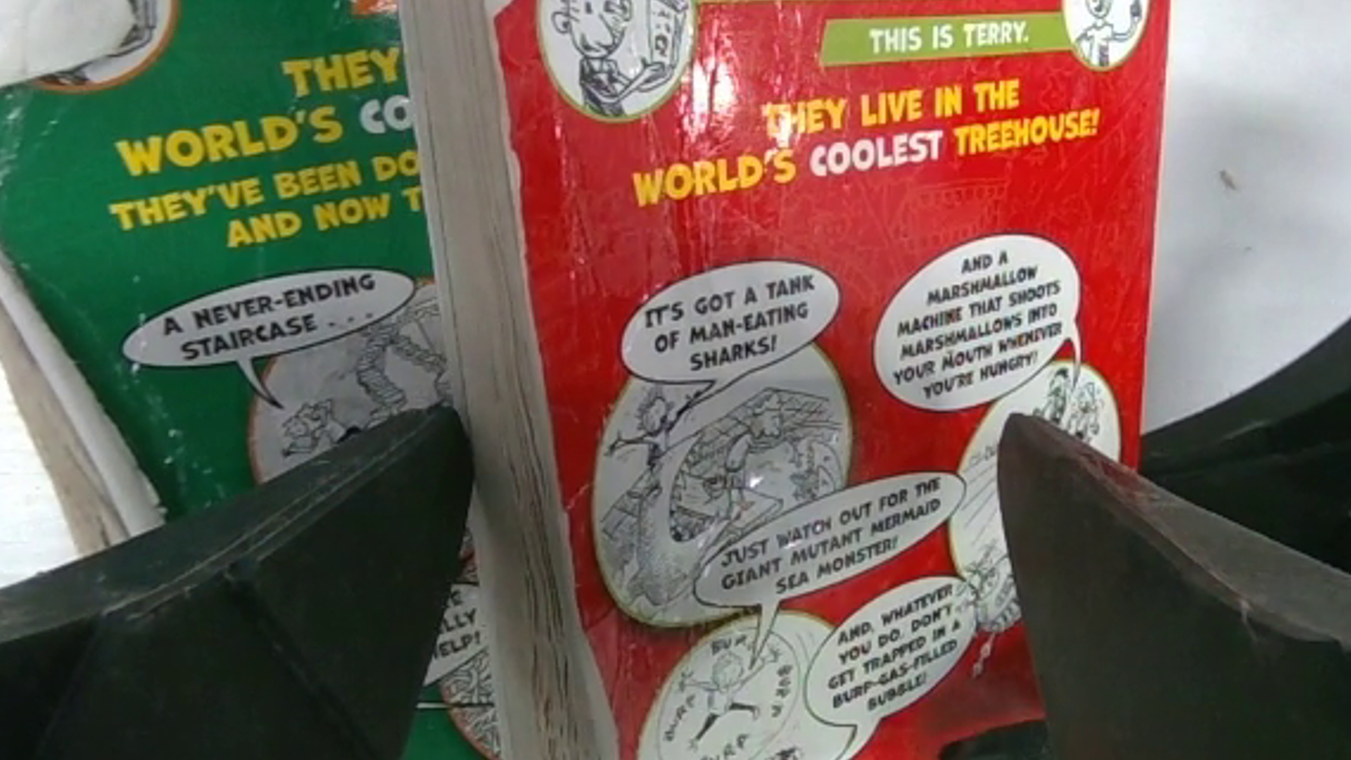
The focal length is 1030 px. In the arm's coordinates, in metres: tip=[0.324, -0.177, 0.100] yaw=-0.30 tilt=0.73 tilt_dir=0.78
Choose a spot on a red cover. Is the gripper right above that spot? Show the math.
Red cover: at (834, 72)
Going straight down, the gripper lands at: (728, 429)
Offset right in the picture ≈ 0.014 m
Offset up in the picture ≈ 0.050 m
Picture right, in the arm's axes = (cos(yaw), sin(yaw)) = (cos(-0.30), sin(-0.30)) = (0.955, -0.296)
Picture up, in the arm's axes = (-sin(yaw), cos(yaw)) = (0.296, 0.955)
Move = offset right × picture right + offset up × picture up = 0.014 × (0.955, -0.296) + 0.050 × (0.296, 0.955) = (0.028, 0.044) m
Target = tip + move = (0.324, -0.177) + (0.028, 0.044) = (0.352, -0.133) m
Length of the move = √(0.028² + 0.044²) = 0.052 m
Lined up (within 0.02 m)? 0.052 ≥ 0.02, so no
